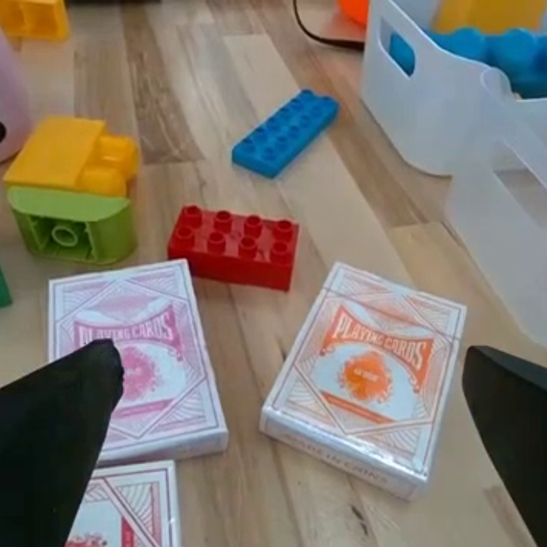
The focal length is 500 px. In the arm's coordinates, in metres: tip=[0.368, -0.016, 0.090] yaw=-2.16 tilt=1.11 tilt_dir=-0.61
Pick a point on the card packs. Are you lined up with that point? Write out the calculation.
Card packs: pixel (135, 374)
Spot straight below the gripper: (264, 521)
Error right in the picture ≈ -0.052 m
Error up in the picture ≈ 0.049 m
Picture right, in the arm's axes = (cos(yaw), sin(yaw)) = (cos(-2.16), sin(-2.16)) = (-0.556, -0.831)
Picture up, in the arm's axes = (-sin(yaw), cos(yaw)) = (0.831, -0.556)
Move = error right · picture right + error up · picture up = -0.052 · (-0.556, -0.831) + 0.049 · (0.831, -0.556) = (0.070, 0.016) m
Goal = tip + move = (0.368, -0.016) + (0.070, 0.016) = (0.438, 0.000) m
Distance to move = √(0.070² + 0.016²) = 0.072 m
Lined up (within 0.02 m)? 0.072 ≥ 0.02, so no
